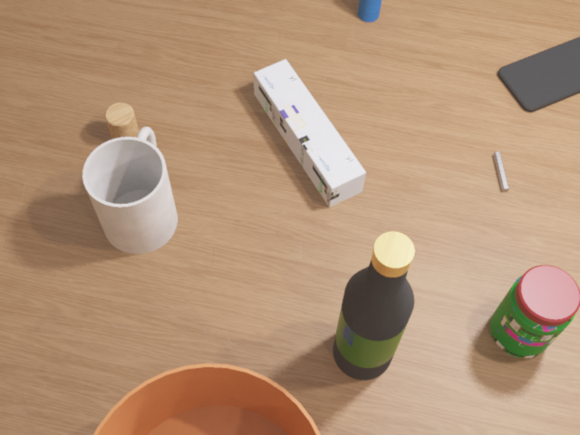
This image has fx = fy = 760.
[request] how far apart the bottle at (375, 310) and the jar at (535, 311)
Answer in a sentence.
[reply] The Euclidean distance from the bottle at (375, 310) to the jar at (535, 311) measures 164 millimetres.
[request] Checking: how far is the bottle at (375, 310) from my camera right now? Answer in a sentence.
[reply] The distance from the camera to the bottle at (375, 310) is 617 millimetres.
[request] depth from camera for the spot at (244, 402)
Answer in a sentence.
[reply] The distance from the camera to the spot at (244, 402) comes out to 716 millimetres.
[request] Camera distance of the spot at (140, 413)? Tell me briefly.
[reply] The spot at (140, 413) sits 670 millimetres from the camera.
